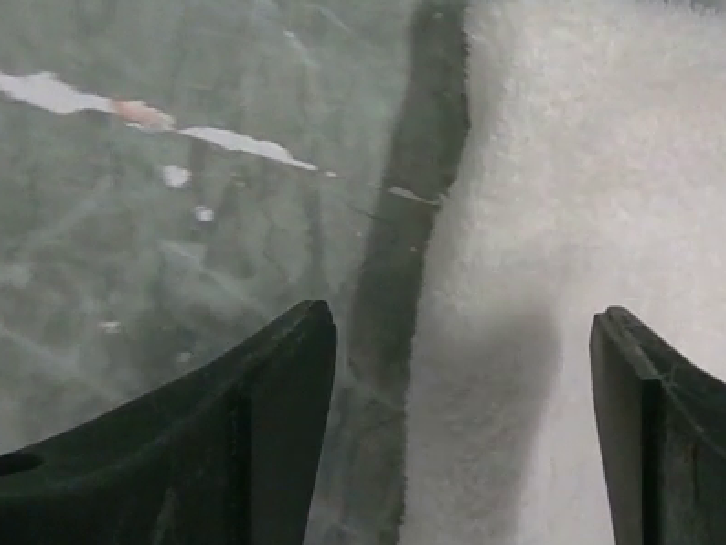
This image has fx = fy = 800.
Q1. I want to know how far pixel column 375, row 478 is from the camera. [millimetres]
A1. 183

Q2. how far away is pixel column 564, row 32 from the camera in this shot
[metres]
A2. 0.14

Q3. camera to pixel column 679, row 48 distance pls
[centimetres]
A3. 14

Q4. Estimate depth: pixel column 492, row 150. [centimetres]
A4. 14

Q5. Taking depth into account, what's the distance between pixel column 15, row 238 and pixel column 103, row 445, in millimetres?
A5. 74

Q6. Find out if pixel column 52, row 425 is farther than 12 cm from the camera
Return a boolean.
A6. true

